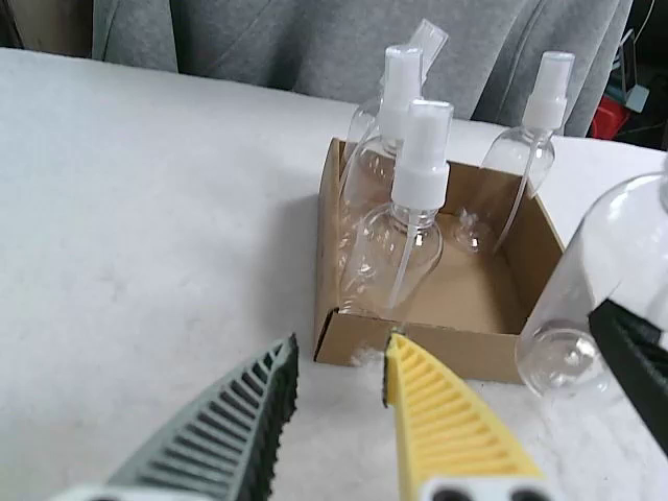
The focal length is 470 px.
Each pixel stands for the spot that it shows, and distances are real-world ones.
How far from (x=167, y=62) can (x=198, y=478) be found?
0.43 metres

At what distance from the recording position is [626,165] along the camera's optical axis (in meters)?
0.49

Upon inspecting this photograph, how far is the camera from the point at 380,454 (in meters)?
0.24

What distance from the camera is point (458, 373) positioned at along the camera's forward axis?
0.879 ft

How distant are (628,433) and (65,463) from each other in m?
0.30

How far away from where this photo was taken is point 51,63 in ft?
1.33

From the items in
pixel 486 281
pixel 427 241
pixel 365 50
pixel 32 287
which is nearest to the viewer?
pixel 427 241

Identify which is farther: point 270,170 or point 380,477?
point 270,170

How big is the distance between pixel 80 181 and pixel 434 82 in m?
0.32

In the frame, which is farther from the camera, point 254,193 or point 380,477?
point 254,193

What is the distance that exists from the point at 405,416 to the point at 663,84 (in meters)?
2.02

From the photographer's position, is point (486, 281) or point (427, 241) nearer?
point (427, 241)

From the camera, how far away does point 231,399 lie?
0.317 ft

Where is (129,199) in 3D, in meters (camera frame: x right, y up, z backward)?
(-0.138, 0.035, -0.317)

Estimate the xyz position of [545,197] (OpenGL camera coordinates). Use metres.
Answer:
(0.186, 0.048, -0.419)

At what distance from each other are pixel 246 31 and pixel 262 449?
1.332ft

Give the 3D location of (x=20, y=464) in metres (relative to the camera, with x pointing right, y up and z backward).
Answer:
(-0.134, -0.091, -0.200)

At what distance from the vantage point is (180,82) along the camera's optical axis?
1.394 ft

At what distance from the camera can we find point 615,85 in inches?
60.96

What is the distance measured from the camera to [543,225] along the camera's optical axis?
1.001 feet

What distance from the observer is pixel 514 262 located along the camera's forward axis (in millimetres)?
332

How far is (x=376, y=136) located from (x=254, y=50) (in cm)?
24.3

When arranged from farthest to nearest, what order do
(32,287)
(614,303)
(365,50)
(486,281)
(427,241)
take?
(365,50) > (486,281) > (32,287) > (427,241) > (614,303)
